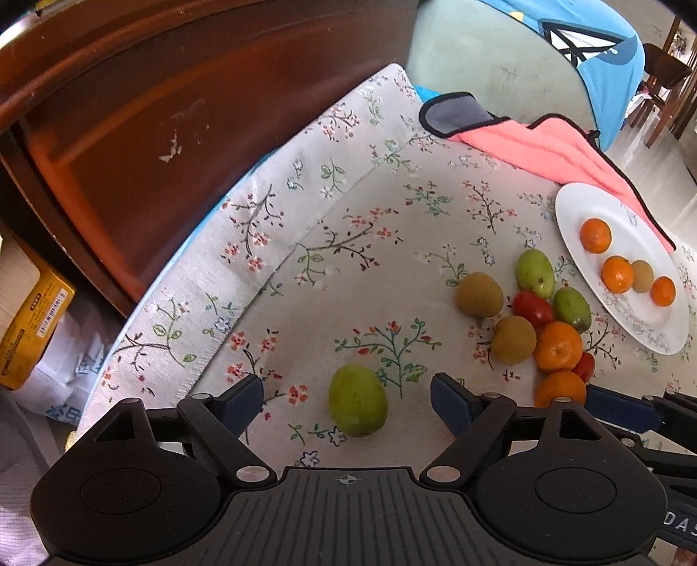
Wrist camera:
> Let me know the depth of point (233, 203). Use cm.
Its depth is about 18.8 centimetres.
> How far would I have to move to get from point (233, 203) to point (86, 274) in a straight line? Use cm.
Estimated: 10.0 centimetres.
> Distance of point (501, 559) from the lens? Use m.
I'd say 0.035 metres.
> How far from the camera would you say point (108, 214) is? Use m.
Estimated at 0.125 metres.
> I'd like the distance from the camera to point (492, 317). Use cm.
The depth is 19.7 centimetres.
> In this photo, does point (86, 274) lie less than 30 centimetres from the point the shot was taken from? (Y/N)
Y.
